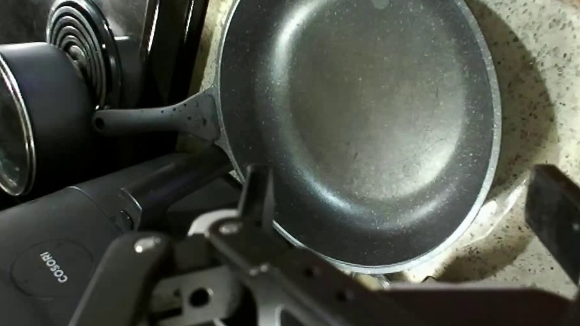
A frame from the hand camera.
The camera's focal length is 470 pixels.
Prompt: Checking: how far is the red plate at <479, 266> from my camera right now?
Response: Not in frame.

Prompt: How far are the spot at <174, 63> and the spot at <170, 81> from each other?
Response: 2.3 cm.

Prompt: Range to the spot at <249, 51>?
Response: 44.2 cm.

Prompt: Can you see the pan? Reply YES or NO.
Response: YES.

